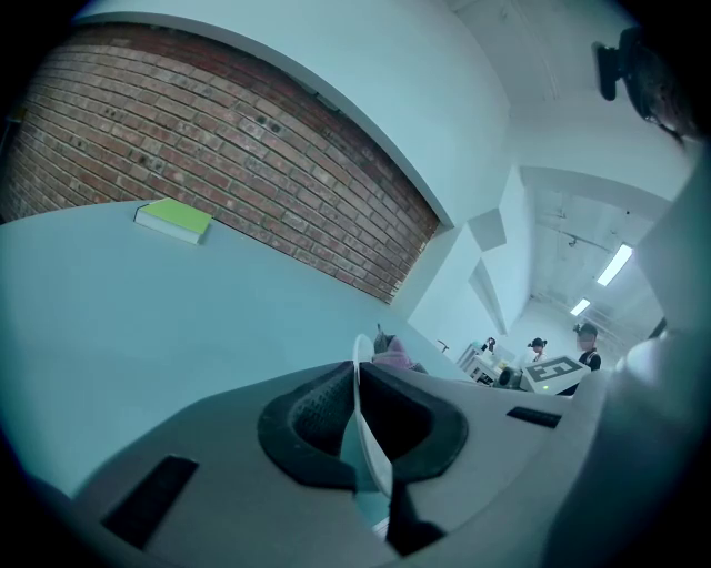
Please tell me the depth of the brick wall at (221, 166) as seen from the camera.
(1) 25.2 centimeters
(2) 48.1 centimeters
2
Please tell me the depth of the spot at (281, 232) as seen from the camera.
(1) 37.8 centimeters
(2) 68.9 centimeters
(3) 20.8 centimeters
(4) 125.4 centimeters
2
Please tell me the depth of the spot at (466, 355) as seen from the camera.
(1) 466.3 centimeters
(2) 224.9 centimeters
2
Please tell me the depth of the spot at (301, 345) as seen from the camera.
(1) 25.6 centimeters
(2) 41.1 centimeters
1
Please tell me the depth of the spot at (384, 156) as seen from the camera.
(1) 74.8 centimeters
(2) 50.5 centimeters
1
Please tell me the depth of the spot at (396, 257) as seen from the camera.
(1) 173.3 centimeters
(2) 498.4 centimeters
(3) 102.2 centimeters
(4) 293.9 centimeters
3
